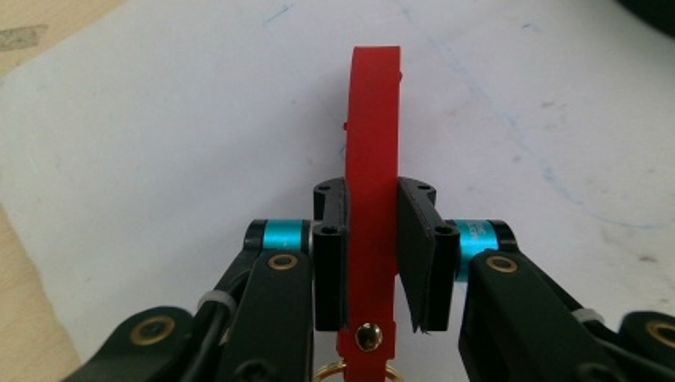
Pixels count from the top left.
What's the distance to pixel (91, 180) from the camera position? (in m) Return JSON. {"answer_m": 0.142}
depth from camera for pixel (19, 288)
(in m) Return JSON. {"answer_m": 0.137}
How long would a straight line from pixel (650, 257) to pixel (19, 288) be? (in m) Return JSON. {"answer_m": 0.241}
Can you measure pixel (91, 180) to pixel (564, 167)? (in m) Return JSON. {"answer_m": 0.189}
